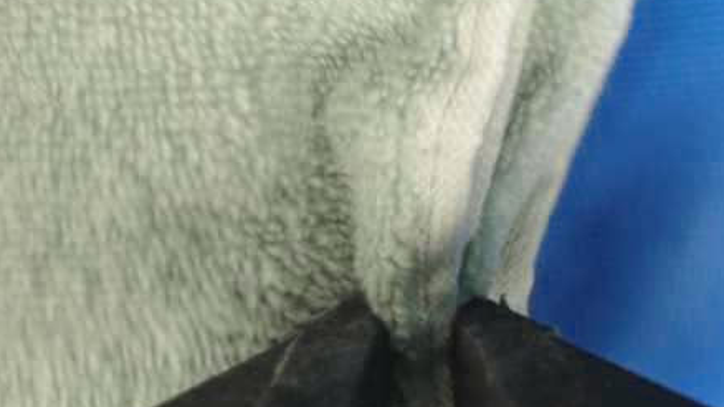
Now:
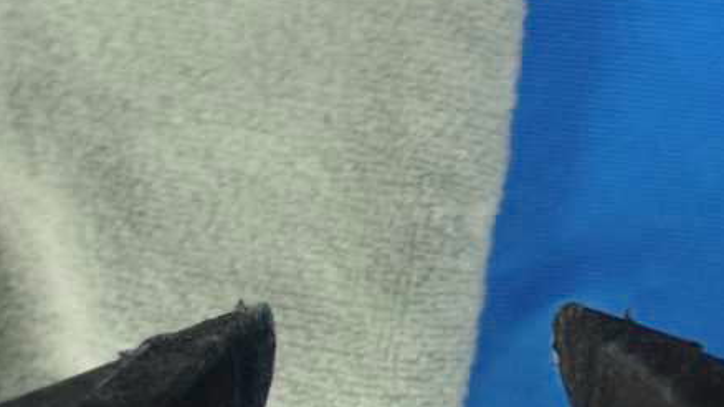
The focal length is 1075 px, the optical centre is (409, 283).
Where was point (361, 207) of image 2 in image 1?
out of view
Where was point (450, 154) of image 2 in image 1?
out of view
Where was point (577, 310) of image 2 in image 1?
on the gripper
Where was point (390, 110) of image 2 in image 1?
out of view
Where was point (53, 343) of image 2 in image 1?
out of view
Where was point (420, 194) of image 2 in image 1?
out of view
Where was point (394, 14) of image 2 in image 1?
out of view
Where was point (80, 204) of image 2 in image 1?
out of view
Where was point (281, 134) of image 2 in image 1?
out of view
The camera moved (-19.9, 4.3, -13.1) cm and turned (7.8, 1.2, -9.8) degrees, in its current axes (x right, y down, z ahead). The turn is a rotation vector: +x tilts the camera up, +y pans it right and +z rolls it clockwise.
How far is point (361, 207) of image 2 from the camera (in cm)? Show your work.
In image 1: out of view, so can't triangulate
Estimated depth ≈ 24.3 cm
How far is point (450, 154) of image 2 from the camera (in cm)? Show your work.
In image 1: out of view, so can't triangulate
Estimated depth ≈ 24.7 cm
